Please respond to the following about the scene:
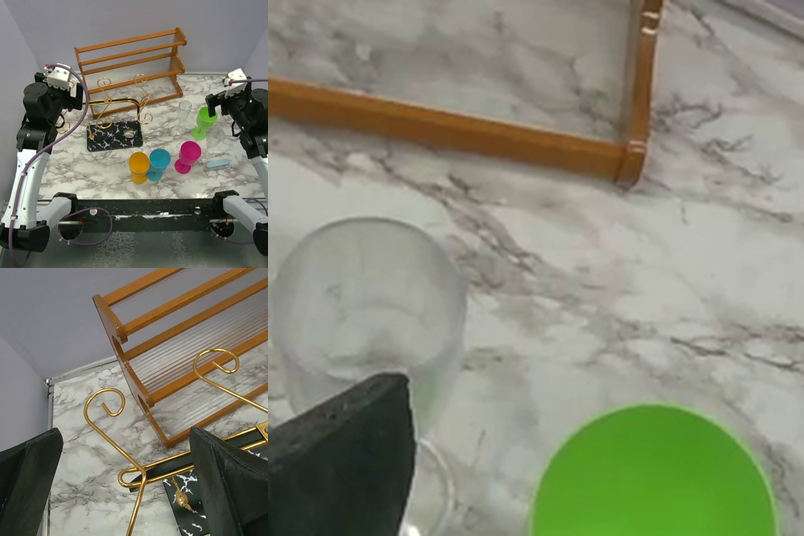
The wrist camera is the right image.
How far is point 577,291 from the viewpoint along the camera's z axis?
0.543m

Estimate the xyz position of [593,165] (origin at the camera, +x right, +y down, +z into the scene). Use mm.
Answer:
(32, -57, 561)

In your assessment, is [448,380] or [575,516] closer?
[448,380]

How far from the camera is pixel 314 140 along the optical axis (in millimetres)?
566

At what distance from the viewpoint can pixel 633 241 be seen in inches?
22.13

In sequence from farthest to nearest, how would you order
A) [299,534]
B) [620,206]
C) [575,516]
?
[620,206]
[575,516]
[299,534]

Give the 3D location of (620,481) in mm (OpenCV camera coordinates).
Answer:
(31, 79, 371)

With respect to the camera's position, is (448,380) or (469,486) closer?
(448,380)

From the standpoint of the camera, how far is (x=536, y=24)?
0.624 metres

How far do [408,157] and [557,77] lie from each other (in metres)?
0.105

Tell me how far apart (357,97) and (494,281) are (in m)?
0.119

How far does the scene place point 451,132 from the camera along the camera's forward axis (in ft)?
1.818

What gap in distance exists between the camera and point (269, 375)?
19.86 inches

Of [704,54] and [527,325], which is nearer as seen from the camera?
[527,325]

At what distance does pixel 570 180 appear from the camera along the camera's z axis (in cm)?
57.6

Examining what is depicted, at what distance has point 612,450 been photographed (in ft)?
1.166

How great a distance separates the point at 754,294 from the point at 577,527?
0.212m

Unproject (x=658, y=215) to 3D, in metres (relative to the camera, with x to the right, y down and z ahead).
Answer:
(0.070, -0.030, 0.573)

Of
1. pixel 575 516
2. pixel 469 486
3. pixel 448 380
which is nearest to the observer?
pixel 448 380

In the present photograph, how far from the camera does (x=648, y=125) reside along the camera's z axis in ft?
1.806

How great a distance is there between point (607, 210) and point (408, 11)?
171 mm

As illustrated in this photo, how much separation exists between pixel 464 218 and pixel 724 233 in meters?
0.147

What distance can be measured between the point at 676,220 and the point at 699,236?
0.052 feet
